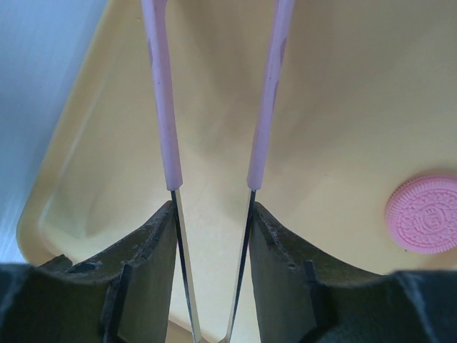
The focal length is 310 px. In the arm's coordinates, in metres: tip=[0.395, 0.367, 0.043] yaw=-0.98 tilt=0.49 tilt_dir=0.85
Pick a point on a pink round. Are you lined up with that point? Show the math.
Pink round: pixel (433, 209)
Where the gripper would land: (220, 180)
Offset right in the image ≈ 0.113 m
Offset up in the image ≈ -0.006 m
Image right, in the arm's axes = (cos(yaw), sin(yaw)) = (cos(-0.98), sin(-0.98)) = (0.557, -0.830)
Image up, in the arm's axes = (-sin(yaw), cos(yaw)) = (0.830, 0.557)
Move = offset right × image right + offset up × image up = 0.113 × (0.557, -0.830) + (-0.006) × (0.830, 0.557) = (0.058, -0.097) m
Target = tip + move = (0.395, 0.367) + (0.058, -0.097) = (0.453, 0.270) m
Distance to move = √(0.058² + (-0.097)²) = 0.113 m
Lined up (within 0.02 m)? 0.113 ≥ 0.02, so no
